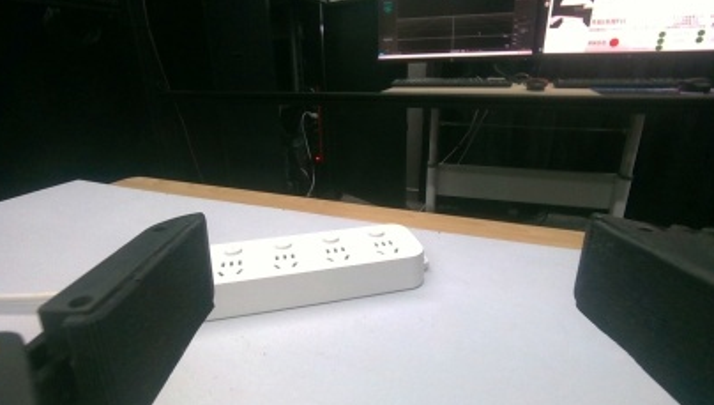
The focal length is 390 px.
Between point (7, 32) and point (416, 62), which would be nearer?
point (7, 32)

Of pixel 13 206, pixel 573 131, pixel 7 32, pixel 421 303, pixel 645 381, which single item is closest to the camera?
pixel 645 381

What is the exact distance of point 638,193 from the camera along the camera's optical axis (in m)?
2.017

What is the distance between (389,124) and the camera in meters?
2.212

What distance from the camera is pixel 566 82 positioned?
1.383 meters

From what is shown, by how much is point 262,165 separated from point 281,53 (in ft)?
2.136

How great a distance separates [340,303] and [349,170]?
2204 millimetres

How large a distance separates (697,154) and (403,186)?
1434mm

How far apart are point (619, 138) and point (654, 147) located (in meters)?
0.194

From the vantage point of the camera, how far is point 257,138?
1.736m

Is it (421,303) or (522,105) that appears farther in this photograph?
(522,105)

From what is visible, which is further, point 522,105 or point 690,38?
point 690,38

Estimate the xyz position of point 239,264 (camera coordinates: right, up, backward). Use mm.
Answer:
(-94, -49, -305)

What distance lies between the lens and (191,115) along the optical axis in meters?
1.602

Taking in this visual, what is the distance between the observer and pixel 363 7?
2.025 meters

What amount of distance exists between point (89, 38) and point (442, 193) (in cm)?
158.7

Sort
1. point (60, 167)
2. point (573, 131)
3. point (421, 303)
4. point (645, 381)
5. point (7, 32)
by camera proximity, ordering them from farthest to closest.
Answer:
point (573, 131), point (60, 167), point (7, 32), point (421, 303), point (645, 381)

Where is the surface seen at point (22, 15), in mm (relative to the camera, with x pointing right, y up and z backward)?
(-989, 554, -1108)

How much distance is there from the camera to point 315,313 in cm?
30.1

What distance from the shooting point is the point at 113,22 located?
136.8 cm

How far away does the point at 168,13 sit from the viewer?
1.416 m

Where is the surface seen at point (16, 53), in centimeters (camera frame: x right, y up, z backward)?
(-100.3, 43.8, -110.4)

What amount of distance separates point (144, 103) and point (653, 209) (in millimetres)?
2472
